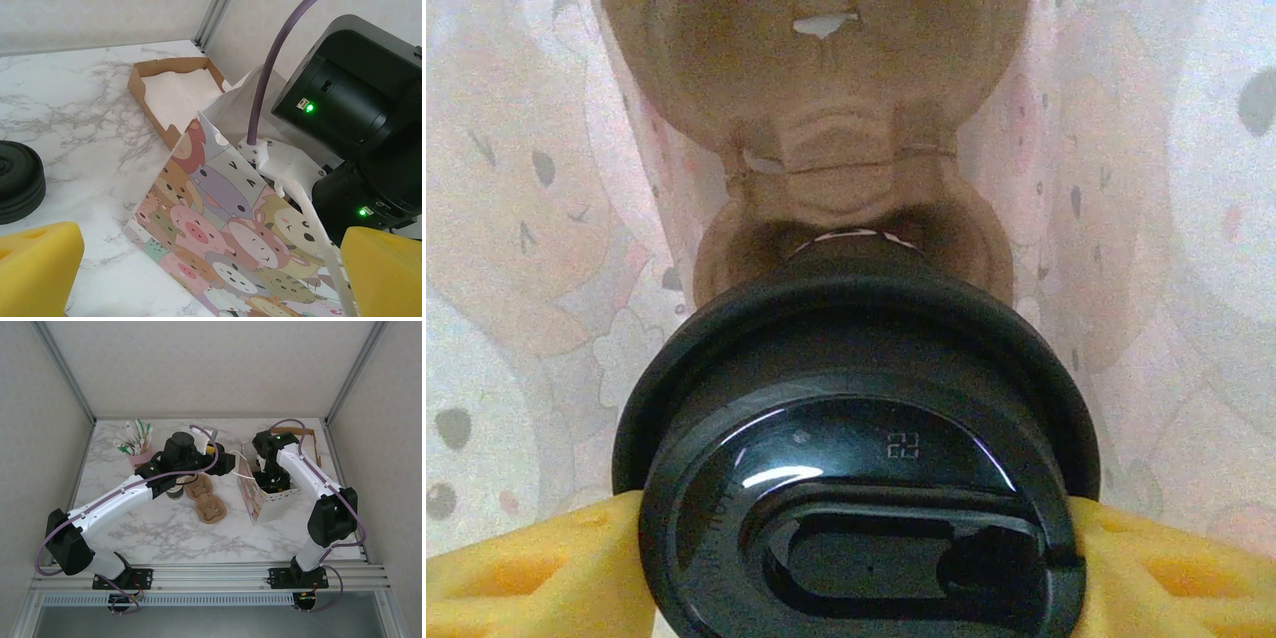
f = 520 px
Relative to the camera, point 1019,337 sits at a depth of 8.8 centimeters.
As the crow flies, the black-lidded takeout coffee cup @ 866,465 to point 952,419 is 1.4 centimeters.
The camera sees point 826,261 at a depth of 9.2 centimeters.
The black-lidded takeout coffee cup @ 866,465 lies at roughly 7.5 centimeters from the camera.
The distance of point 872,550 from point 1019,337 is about 4.2 centimeters.
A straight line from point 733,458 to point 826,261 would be 3.7 centimeters long.
